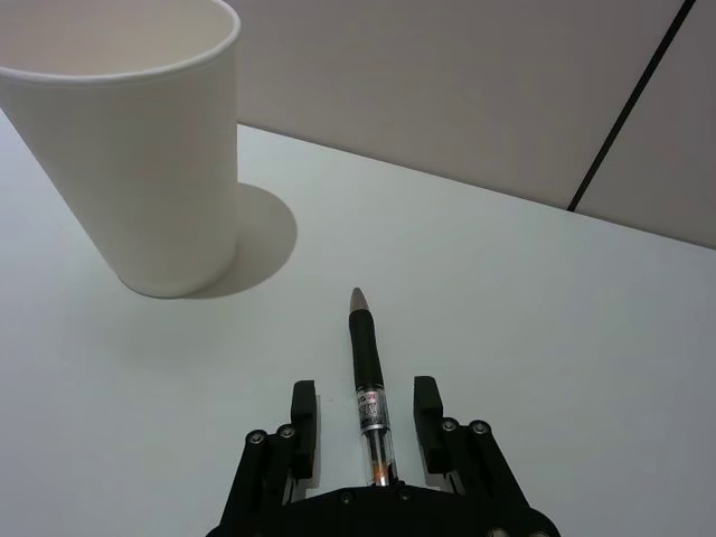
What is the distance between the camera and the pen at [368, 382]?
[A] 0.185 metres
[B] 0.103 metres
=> A
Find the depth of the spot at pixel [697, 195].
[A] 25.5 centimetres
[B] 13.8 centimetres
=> A
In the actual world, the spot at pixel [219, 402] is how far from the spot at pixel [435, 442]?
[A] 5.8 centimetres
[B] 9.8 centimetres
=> B
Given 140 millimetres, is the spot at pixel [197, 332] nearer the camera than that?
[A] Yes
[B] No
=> B
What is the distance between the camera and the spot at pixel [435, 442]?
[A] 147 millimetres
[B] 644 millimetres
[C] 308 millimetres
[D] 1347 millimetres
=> A
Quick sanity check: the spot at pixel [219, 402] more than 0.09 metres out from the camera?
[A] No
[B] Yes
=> B
